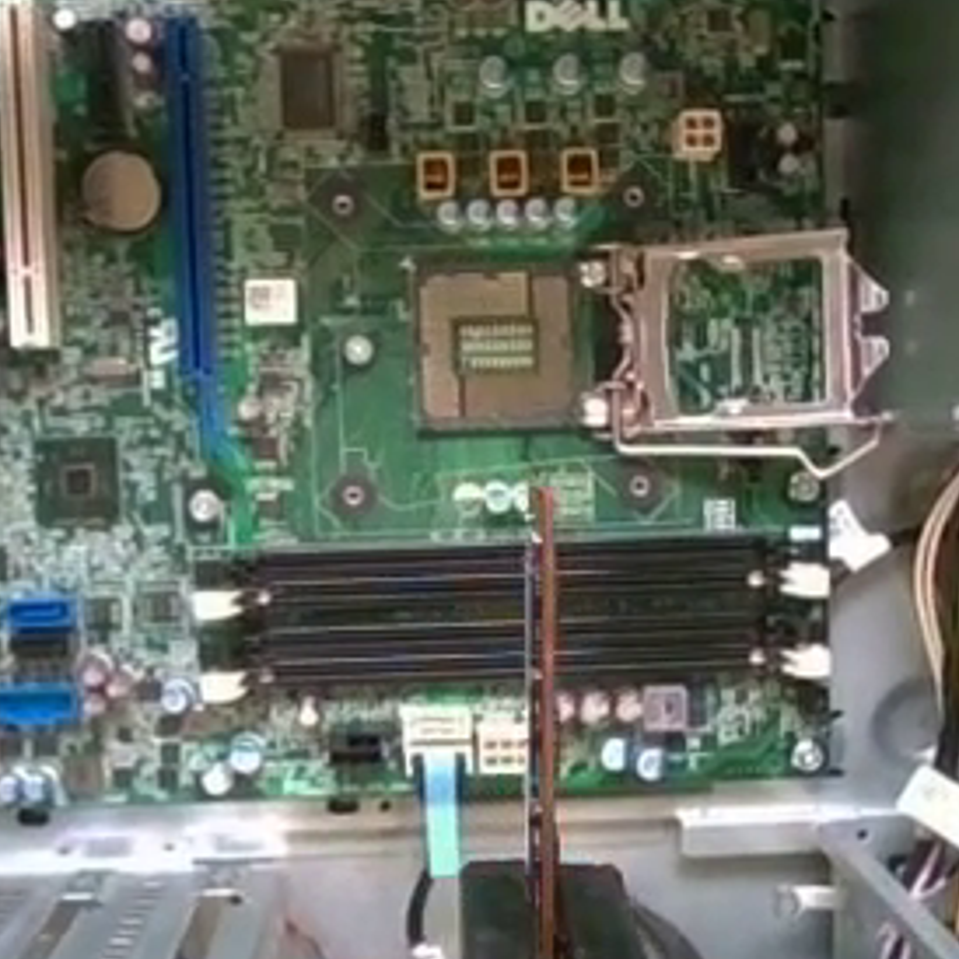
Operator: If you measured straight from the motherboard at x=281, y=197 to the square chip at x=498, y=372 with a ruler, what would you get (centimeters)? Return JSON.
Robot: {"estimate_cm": 7.2}
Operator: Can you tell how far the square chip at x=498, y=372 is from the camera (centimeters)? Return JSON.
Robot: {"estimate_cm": 35.9}
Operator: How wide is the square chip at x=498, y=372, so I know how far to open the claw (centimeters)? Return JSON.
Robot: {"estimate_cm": 4.1}
